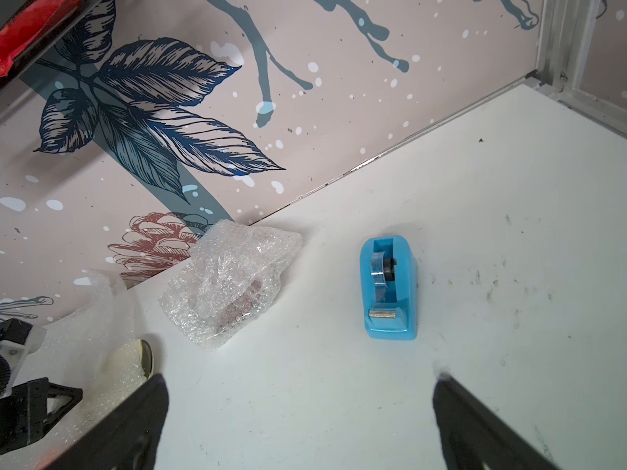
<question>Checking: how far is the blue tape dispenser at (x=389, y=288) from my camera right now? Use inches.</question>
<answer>11.2in.</answer>
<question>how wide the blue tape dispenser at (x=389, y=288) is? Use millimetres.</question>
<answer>55mm.</answer>
